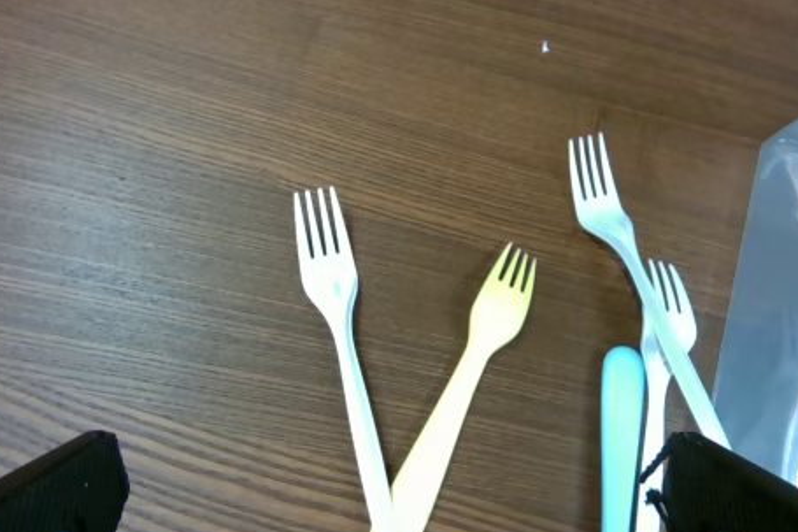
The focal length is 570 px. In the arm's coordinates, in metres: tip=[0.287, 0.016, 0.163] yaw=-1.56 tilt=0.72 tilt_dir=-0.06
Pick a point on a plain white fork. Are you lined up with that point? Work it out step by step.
Plain white fork: at (344, 345)
Spot straight below the gripper: (369, 426)
Gap right in the picture: about -0.013 m
Gap up in the picture: about 0.035 m
Picture right, in the arm's axes = (cos(yaw), sin(yaw)) = (cos(-1.56), sin(-1.56)) = (0.011, -1.000)
Picture up, in the arm's axes = (-sin(yaw), cos(yaw)) = (1.000, 0.011)
Move = gap right * picture right + gap up * picture up = -0.013 * (0.011, -1.000) + 0.035 * (1.000, 0.011) = (0.035, 0.013) m
Goal = tip + move = (0.287, 0.016) + (0.035, 0.013) = (0.322, 0.029) m
Distance to move = sqrt(0.035^2 + 0.013^2) = 0.037 m
Lined up (within 0.02 m)? 0.037 >= 0.02, so no
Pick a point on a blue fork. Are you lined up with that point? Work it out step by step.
Blue fork: at (619, 450)
Spot straight below the gripper: (369, 426)
Gap right in the picture: about 0.119 m
Gap up in the picture: about -0.010 m
Picture right, in the arm's axes = (cos(yaw), sin(yaw)) = (cos(-1.56), sin(-1.56)) = (0.011, -1.000)
Picture up, in the arm's axes = (-sin(yaw), cos(yaw)) = (1.000, 0.011)
Move = gap right * picture right + gap up * picture up = 0.119 * (0.011, -1.000) + (-0.010) * (1.000, 0.011) = (-0.009, -0.119) m
Goal = tip + move = (0.287, 0.016) + (-0.009, -0.119) = (0.278, -0.103) m
Distance to move = sqrt((-0.009)^2 + (-0.119)^2) = 0.119 m
Lined up (within 0.02 m)? 0.119 >= 0.02, so no
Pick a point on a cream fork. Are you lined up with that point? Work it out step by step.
Cream fork: at (460, 378)
Spot straight below the gripper: (369, 426)
Gap right in the picture: about 0.042 m
Gap up in the picture: about 0.022 m
Picture right, in the arm's axes = (cos(yaw), sin(yaw)) = (cos(-1.56), sin(-1.56)) = (0.011, -1.000)
Picture up, in the arm's axes = (-sin(yaw), cos(yaw)) = (1.000, 0.011)
Move = gap right * picture right + gap up * picture up = 0.042 * (0.011, -1.000) + 0.022 * (1.000, 0.011) = (0.022, -0.042) m
Goal = tip + move = (0.287, 0.016) + (0.022, -0.042) = (0.309, -0.026) m
Distance to move = sqrt(0.022^2 + (-0.042)^2) = 0.047 m
Lined up (within 0.02 m)? 0.047 >= 0.02, so no
